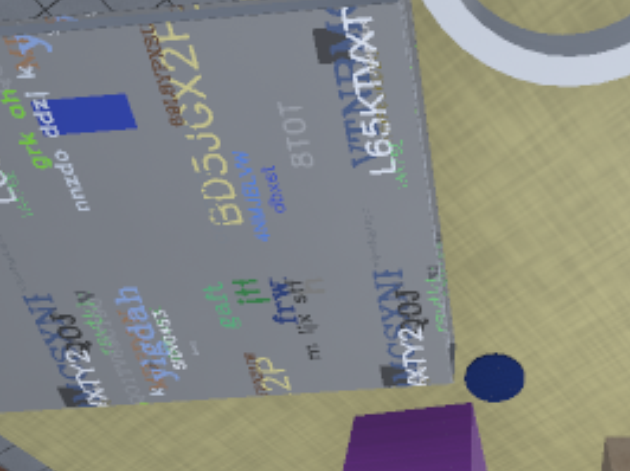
Prompt: Which is nearest the camera out of the spot at pixel (x=29, y=420) and the coin at (x=493, y=377)?
Response: coin at (x=493, y=377)

Prompt: Distance from the coin at (x=493, y=377) to the book at (x=124, y=199) in inches?
Response: 5.9

Prompt: Tell me the distance from the viewpoint to the book at (x=124, y=199). (Unit: inches)
Response: 9.8

Prompt: Which object, the spot at pixel (x=515, y=62) or the spot at pixel (x=238, y=244), has more distance to the camera?
Response: spot at pixel (x=238, y=244)

Prompt: Compute the depth of the spot at pixel (x=344, y=332) in camera coordinates. (Unit: inches)
Response: 10.2

Prompt: How much distance lies between the spot at pixel (x=238, y=244) and the spot at pixel (x=29, y=420), point to point in inches?
Response: 6.0

